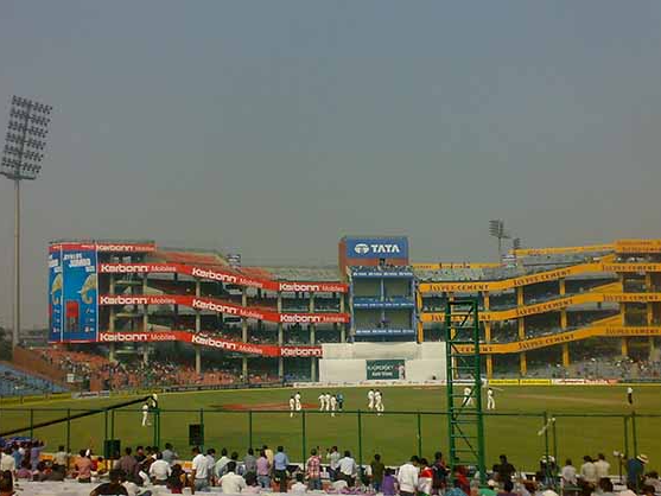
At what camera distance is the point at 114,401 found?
62.4 m

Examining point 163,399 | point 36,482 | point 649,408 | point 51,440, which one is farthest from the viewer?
point 163,399

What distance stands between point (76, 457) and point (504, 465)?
44.8ft

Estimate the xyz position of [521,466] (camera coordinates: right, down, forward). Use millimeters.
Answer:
(6727, 7727, 28615)

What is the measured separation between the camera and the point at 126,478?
18261 mm

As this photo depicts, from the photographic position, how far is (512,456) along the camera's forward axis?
1237 inches

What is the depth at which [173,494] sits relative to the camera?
16.8 m

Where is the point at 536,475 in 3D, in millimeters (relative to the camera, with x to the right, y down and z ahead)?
(5612, 6191, 22109)

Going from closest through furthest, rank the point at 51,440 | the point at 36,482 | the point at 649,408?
the point at 36,482 < the point at 51,440 < the point at 649,408

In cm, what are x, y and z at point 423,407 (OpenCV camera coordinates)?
(638, 1105, 5576)

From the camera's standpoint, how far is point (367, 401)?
6365 centimetres

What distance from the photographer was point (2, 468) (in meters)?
20.5

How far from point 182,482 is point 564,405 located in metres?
41.6

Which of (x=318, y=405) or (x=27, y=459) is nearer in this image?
(x=27, y=459)

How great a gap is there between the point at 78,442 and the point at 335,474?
1818 centimetres

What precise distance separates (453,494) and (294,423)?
32.2 meters

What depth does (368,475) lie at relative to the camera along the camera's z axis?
23.1 m

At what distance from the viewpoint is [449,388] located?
76.9ft

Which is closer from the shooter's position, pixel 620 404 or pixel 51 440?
pixel 51 440

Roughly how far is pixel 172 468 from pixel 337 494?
404cm

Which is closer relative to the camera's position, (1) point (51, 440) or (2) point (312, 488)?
(2) point (312, 488)

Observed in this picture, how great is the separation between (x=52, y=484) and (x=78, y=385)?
194 ft

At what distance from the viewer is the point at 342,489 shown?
20936mm
